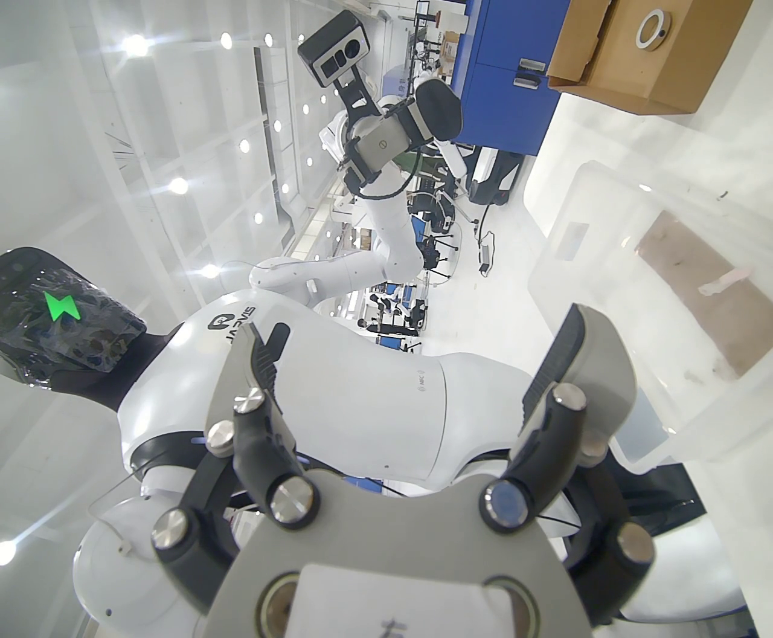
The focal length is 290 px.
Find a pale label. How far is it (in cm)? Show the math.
Location: (571, 232)
Edge pixels: (563, 260), (579, 223)
Apparent size = sqrt((579 - 563)^2 + (260 - 223)^2) = 40 px
True size: about 5.9 cm
Distance from the camera = focal length * true size / apparent size = 290 * 5.9 / 40 = 42.8 cm
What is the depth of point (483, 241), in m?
2.799
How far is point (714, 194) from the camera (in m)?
0.283
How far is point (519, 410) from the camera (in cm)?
47.2
